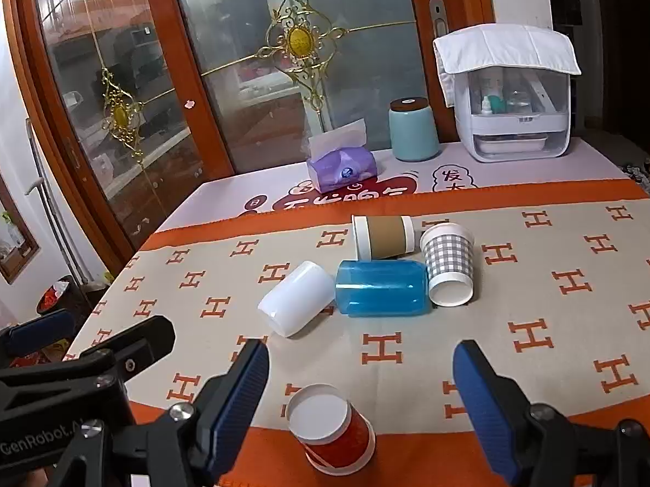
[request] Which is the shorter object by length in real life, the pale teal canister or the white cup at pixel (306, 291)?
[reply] the white cup
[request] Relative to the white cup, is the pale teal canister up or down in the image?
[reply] up
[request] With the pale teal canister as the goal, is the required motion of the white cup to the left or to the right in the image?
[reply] right
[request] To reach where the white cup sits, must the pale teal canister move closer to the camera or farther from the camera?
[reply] closer
